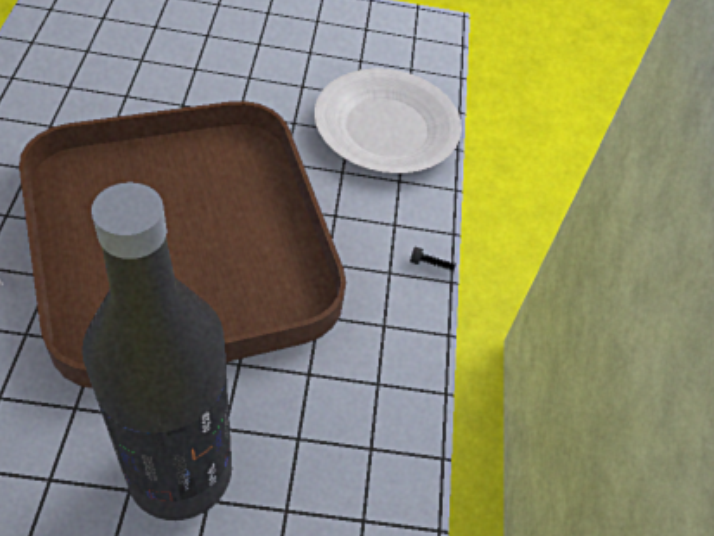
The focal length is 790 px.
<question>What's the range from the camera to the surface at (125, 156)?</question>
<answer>Approximately 76.7 cm.</answer>
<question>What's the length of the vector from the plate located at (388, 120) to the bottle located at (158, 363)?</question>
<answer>Approximately 48.8 cm.</answer>
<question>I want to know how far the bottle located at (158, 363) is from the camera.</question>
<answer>Approximately 41.2 cm.</answer>
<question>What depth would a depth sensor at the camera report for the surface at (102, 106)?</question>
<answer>Approximately 80.7 cm.</answer>
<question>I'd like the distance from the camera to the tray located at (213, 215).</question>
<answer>Approximately 73.6 cm.</answer>
